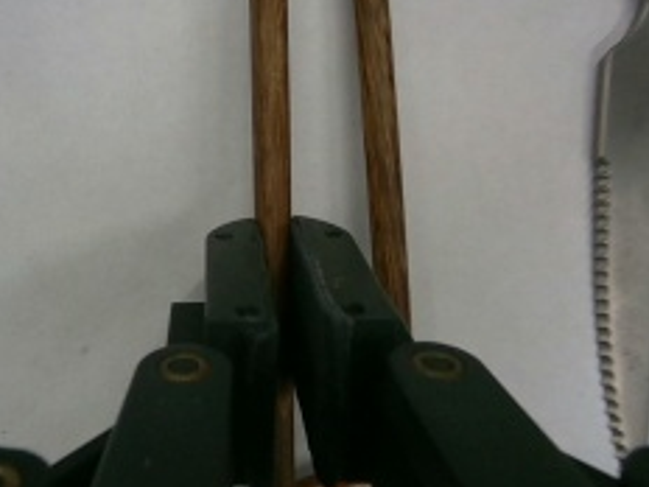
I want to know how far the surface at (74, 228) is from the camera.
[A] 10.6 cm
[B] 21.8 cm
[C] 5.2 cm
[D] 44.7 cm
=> A
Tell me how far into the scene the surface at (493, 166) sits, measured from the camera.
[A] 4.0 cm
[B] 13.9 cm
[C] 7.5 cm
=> B
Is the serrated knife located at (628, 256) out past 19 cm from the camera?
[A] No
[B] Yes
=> A
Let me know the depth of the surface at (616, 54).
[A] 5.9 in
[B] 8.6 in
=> A
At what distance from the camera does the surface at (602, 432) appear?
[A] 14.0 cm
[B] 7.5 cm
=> A
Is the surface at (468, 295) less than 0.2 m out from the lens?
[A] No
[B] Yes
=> B
